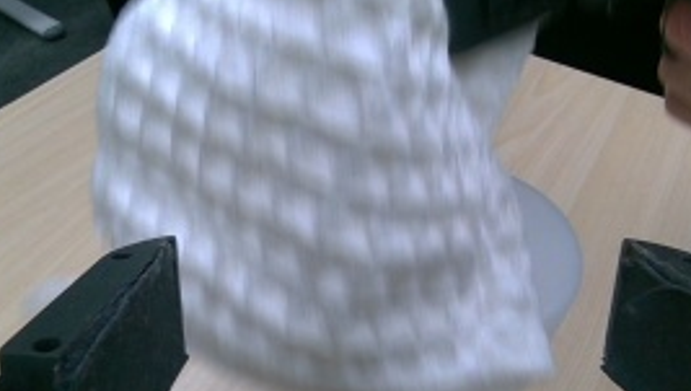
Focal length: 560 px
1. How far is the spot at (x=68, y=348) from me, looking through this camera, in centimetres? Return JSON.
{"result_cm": 6.5}
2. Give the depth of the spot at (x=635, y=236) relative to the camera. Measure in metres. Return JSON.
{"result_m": 0.365}
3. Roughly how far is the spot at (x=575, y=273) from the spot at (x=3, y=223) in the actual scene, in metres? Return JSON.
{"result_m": 0.341}
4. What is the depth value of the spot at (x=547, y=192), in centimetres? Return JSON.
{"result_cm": 39.2}
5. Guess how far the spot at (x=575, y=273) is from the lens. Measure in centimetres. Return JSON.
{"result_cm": 18.9}
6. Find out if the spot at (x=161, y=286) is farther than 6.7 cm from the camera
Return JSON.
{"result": true}
